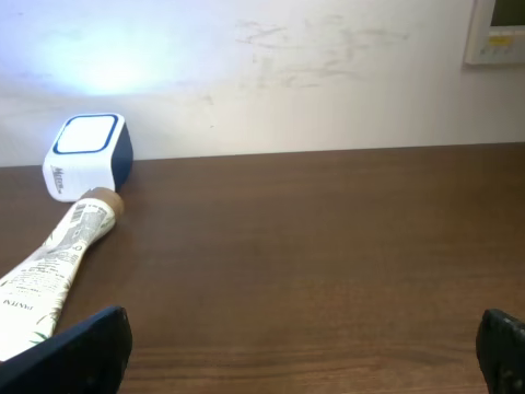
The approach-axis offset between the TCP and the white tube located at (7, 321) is 6 in.
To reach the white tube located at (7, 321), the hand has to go left.
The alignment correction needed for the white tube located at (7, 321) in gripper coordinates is 9 in to the left and 5 in down.
